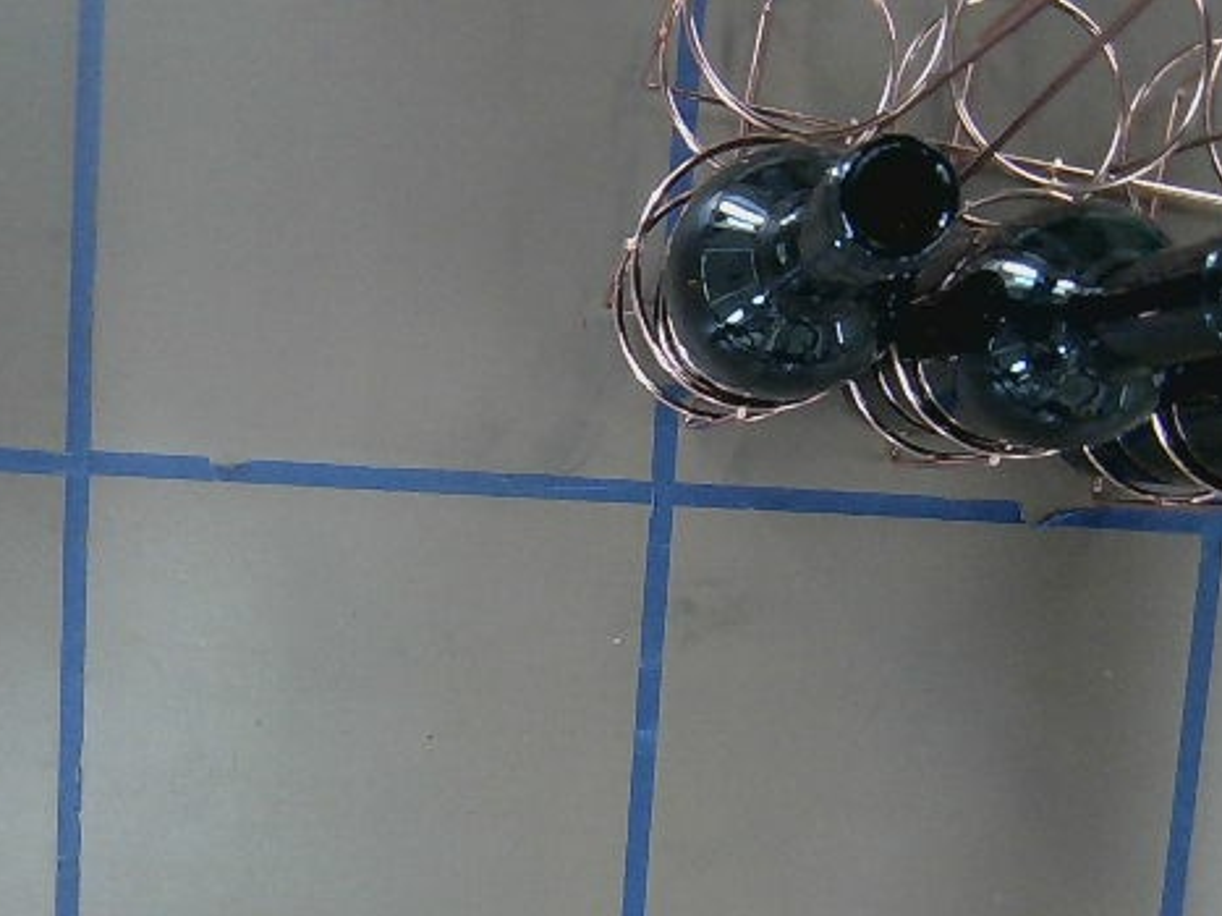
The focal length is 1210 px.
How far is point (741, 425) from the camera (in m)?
0.506
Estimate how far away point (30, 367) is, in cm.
49.8
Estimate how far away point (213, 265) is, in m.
0.495
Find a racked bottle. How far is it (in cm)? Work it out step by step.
Position in the image: (768, 325)
Edge pixels: (695, 194), (888, 304)
Size in the image = √((888 - 695)² + (304 - 194)²) = 222 px
Real size ≈ 6.3 cm
Distance from the camera = focal length × real size / size in the image = 1210 × 6.3 / 222 = 34.3 cm
